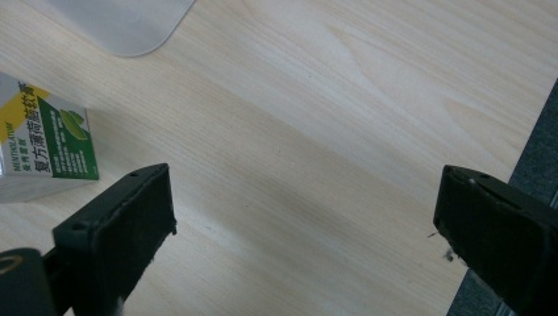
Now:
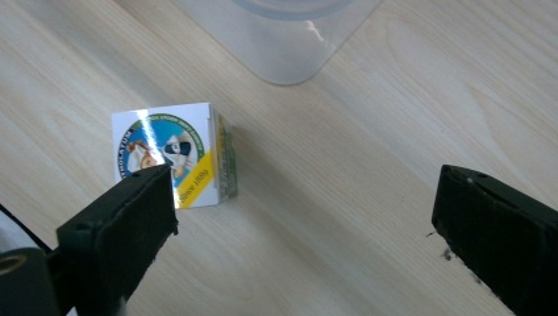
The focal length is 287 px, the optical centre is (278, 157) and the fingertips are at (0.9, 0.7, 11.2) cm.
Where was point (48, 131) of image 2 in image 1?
out of view
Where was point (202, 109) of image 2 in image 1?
out of view
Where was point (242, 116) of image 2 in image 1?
[95, 96]
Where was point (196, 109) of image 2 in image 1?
out of view
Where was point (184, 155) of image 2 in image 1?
out of view
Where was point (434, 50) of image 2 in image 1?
out of view
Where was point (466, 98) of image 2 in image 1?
[329, 39]
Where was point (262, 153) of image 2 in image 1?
[121, 130]
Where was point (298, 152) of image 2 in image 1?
[159, 123]
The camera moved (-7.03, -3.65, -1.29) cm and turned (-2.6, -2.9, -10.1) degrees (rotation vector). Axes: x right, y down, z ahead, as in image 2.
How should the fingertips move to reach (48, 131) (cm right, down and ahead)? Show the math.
Match in image 1: out of view, so can't triangulate
Estimated depth ≈ 18.8 cm
Right of the camera ≈ -15.3 cm
Down from the camera ≈ -1.8 cm
From the fingertips = (right, down, depth) - fingertips = (-15.3, -1.8, 18.8) - (0.9, 0.7, 11.2) = (-16.2, -2.5, 7.6) cm
Between the fingers? no
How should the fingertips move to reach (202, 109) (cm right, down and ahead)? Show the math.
Match in image 1: out of view, so can't triangulate
Estimated depth ≈ 12.4 cm
Right of the camera = (x - centre x) · depth / focal length = (202 - 278) · 12.4 / 287 = -3.3 cm
Down from the camera = (y - centre y) · depth / focal length = (109 - 157) · 12.4 / 287 = -2.1 cm
From the fingertips = (right, down, depth) - fingertips = (-3.3, -2.1, 12.4) - (0.9, 0.7, 11.2) = (-4.2, -2.8, 1.2) cm
Between the fingers? no
